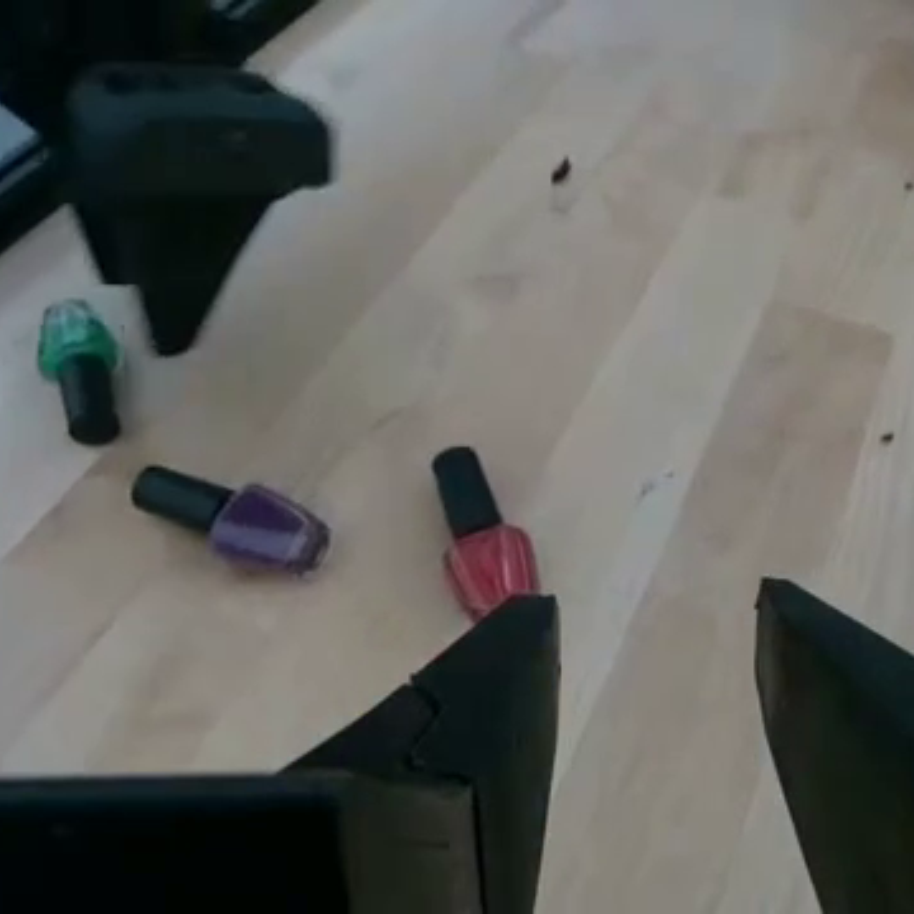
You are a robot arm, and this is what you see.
**To keep a napkin apart from the purple bottle @ (270, 534), which side of the photo, left or right, should it be placed on?**
Right

**Cutting a strip off one side of this photo to lose the green bottle @ (77, 354) but keep the purple bottle @ (270, 534), which side should I cut, left or right?**
Left

**Scanning the photo from top to bottom, do you reach the green bottle @ (77, 354) before the red bottle @ (488, 559)?**
Yes

**With the least rotation, the arm should get the green bottle @ (77, 354) off the edge of the image. Should the camera yaw left or right?**
Right

